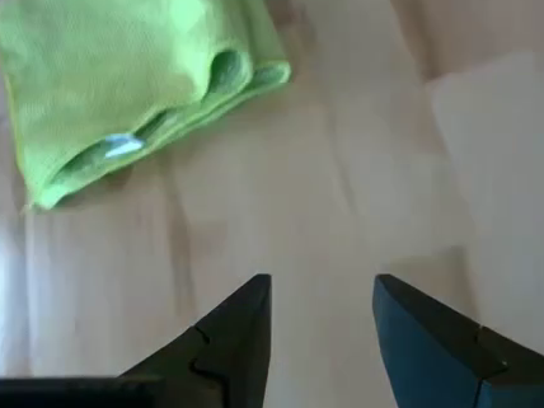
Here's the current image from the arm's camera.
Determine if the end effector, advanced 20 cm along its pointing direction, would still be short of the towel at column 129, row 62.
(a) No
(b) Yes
a
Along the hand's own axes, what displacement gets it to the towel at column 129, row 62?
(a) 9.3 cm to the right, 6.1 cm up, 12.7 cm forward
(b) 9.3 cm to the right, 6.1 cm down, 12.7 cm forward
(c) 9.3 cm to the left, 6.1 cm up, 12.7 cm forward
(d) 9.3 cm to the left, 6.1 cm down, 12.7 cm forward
c
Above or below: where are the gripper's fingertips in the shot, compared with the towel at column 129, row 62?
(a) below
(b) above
a
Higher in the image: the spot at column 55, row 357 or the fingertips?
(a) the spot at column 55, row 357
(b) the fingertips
b
